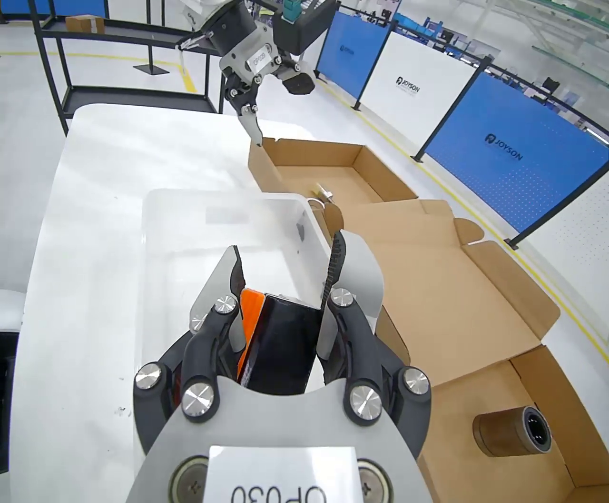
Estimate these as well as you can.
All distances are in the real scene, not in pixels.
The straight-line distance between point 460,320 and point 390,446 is 0.33 metres.
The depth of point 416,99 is 2.47 metres.
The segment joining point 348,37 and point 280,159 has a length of 3.91 metres.
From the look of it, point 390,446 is 0.05 metres from the camera.
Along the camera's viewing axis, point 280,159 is 0.53 metres out.
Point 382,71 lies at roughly 2.78 metres from the camera.
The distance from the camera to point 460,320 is 0.30 metres.
